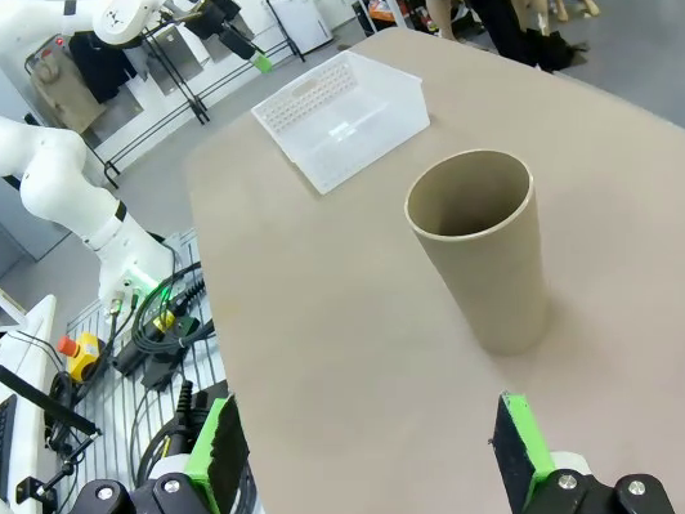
Compute the depth of the spot at pixel (677, 371) in camera coordinates.
Approximately 28.8 cm.
which of the spot at pixel (65, 428) and the spot at pixel (529, 351) does the camera see from farther away
I think the spot at pixel (65, 428).
is the spot at pixel (668, 84) closer than 80 cm to the camera
No.
